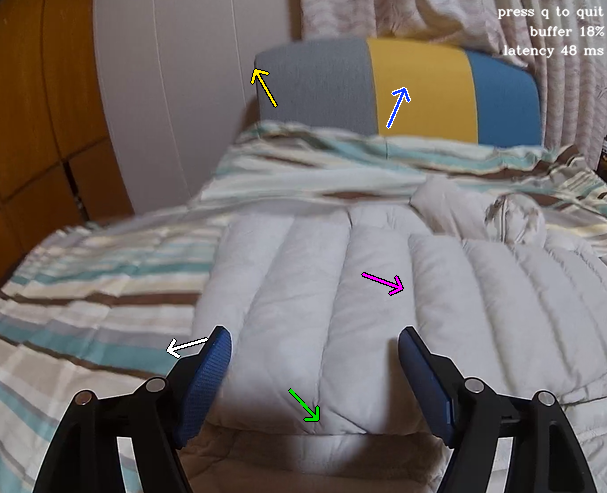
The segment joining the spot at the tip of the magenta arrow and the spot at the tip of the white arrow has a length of 7.2 inches.
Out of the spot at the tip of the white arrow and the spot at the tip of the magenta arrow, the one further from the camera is the spot at the tip of the white arrow.
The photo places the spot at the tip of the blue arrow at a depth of 28.8 inches.
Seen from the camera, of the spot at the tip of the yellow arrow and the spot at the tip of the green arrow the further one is the spot at the tip of the yellow arrow.
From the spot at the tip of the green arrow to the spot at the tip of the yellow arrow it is 37.3 inches.
